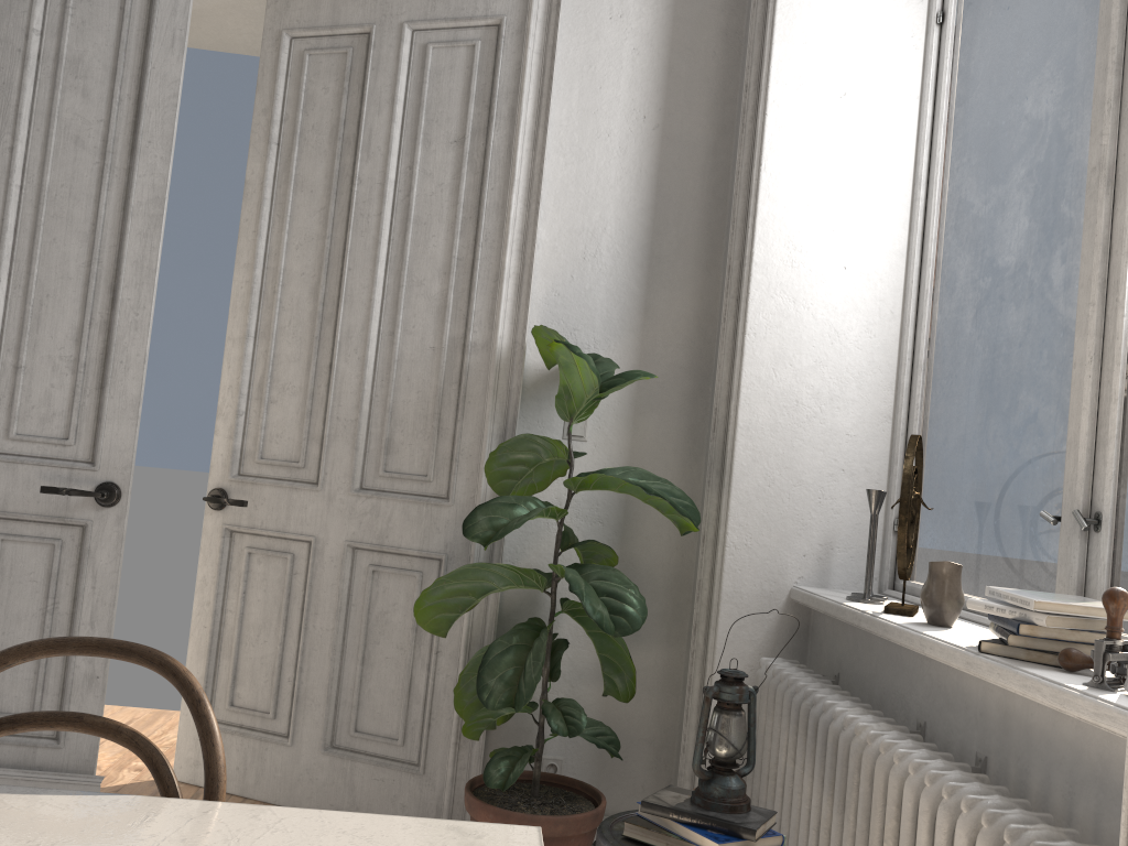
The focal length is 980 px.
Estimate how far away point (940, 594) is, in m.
2.078
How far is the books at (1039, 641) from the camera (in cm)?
175.7
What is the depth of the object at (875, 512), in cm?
263.2
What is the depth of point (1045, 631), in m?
1.744
